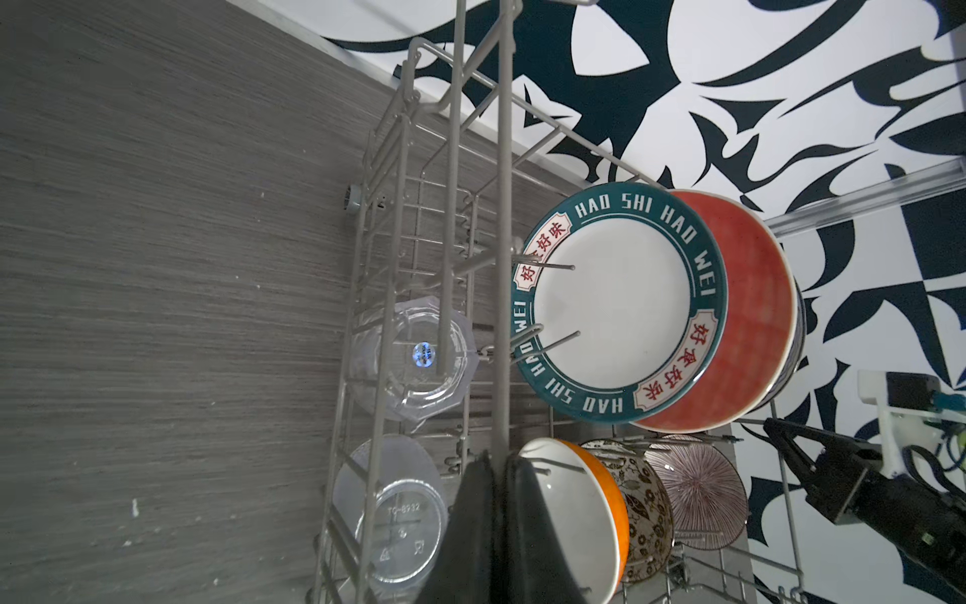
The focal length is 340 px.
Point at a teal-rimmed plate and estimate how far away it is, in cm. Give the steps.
Position in the image: (642, 294)
Edges: (619, 182), (619, 422)
Apparent size = 422 − 182 = 240 px
Physical size ≈ 19.3 cm
Depth = focal length × physical size ÷ apparent size = 340 × 19.3 ÷ 240 = 27.3 cm
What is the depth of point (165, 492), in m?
0.22
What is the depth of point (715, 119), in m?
0.47
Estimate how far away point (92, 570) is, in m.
0.20
